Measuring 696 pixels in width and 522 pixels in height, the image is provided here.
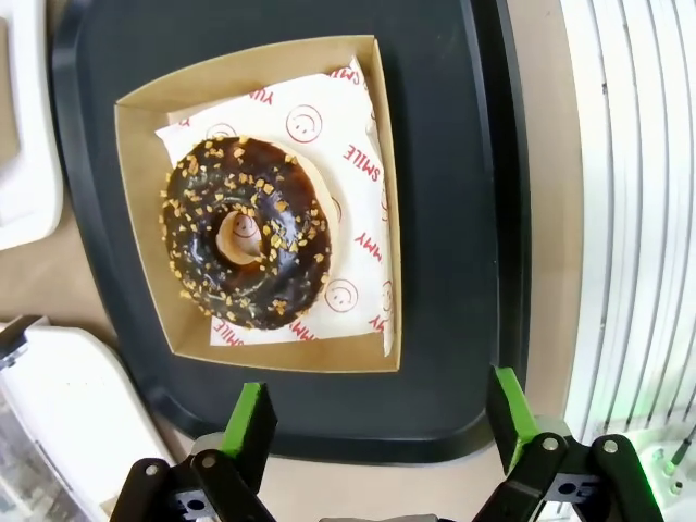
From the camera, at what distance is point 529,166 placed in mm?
162

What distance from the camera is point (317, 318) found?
8.12 inches

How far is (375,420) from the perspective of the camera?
0.778 feet

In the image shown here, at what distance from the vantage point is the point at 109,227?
234 mm

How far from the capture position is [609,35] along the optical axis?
0.747 ft

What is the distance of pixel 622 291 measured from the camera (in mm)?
302

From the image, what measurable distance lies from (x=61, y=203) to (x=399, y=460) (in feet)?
0.930

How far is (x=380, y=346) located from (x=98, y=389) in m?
0.276

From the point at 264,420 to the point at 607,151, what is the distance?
12.52 inches

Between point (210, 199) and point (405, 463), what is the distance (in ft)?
0.655

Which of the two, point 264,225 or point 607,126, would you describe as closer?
point 264,225

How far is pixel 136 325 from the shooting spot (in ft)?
0.844

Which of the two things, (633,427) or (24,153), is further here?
(633,427)

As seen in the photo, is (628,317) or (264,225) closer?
(264,225)

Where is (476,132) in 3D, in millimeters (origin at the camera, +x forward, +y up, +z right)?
(167, 62, 59)

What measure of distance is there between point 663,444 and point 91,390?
0.636 meters

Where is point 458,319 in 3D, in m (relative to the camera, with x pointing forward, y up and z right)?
(0.201, -0.027, 0.058)

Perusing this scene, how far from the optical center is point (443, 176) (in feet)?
0.583

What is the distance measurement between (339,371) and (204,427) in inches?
5.85

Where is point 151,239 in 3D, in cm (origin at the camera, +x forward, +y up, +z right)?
(18.8, 1.4, -10.2)

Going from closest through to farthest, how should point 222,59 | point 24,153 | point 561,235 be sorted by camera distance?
point 222,59 < point 561,235 < point 24,153

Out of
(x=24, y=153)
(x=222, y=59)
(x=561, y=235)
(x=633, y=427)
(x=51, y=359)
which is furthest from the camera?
(x=633, y=427)

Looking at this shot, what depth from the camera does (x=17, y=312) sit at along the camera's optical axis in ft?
1.031
